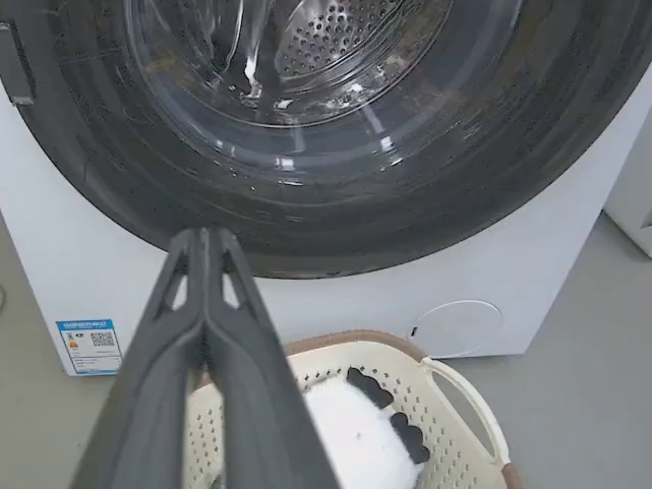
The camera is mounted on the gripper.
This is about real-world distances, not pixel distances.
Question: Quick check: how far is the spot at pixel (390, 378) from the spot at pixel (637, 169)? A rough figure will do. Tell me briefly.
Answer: About 63 cm.

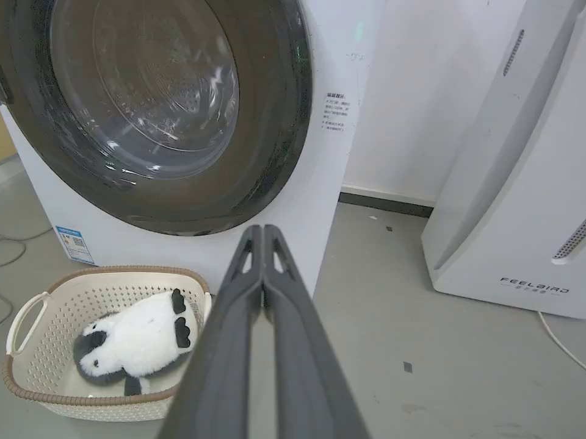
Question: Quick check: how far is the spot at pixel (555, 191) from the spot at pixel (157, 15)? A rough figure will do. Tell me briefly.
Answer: About 70 cm.

